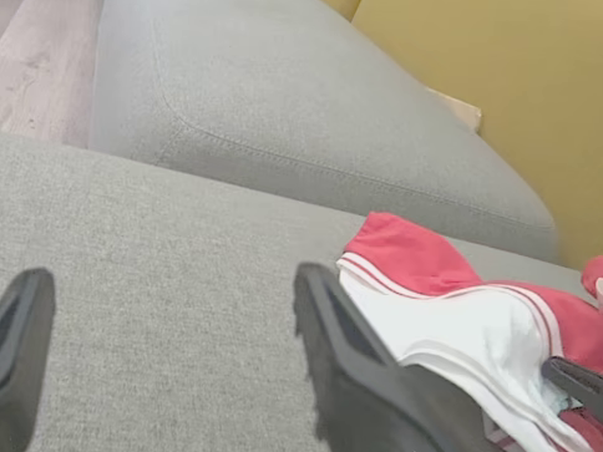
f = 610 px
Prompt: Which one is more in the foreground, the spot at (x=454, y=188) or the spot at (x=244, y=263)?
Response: spot at (x=244, y=263)

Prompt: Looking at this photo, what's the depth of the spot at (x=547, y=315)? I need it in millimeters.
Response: 334

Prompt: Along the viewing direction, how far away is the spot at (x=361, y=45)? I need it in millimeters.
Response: 1192

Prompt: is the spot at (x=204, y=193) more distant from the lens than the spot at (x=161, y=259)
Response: Yes

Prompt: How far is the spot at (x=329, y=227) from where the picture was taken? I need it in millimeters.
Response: 445

